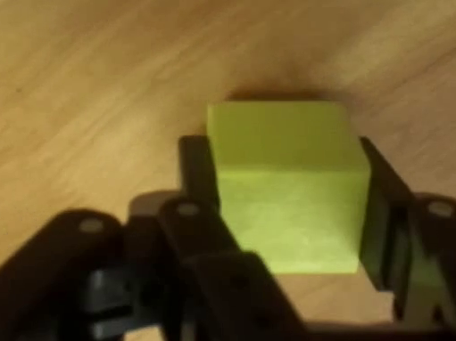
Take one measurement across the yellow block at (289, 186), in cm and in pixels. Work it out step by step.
Actual span ≈ 4.3 cm
Edge pixels: (289, 101), (289, 274)
Apparent span = 274 - 101 = 173 px
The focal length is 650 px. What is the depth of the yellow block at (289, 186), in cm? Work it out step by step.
Depth = focal length · actual span / apparent span = 650 · 4.3 / 173 = 16.2 cm
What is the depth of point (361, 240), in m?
0.15
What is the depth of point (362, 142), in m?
0.16
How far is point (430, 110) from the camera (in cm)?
18.0
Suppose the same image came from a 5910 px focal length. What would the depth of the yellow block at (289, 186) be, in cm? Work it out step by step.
Depth = focal length · actual span / apparent span = 5910 · 4.3 / 173 = 146.9 cm
